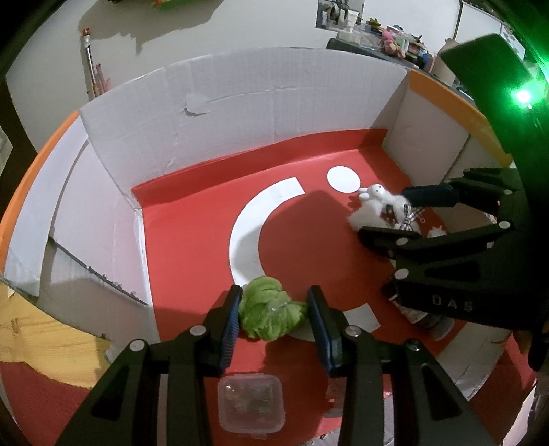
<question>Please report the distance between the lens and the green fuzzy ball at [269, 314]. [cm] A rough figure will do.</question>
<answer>About 10 cm.</answer>
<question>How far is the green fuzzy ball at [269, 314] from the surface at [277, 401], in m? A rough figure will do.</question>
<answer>About 0.05 m.</answer>
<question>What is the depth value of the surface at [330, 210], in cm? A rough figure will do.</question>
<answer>About 17 cm.</answer>
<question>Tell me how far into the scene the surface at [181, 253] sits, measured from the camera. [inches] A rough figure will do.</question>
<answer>About 6 in.</answer>
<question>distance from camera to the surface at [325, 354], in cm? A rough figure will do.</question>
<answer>About 7 cm.</answer>
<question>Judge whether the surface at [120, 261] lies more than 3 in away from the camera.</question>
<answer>Yes.</answer>
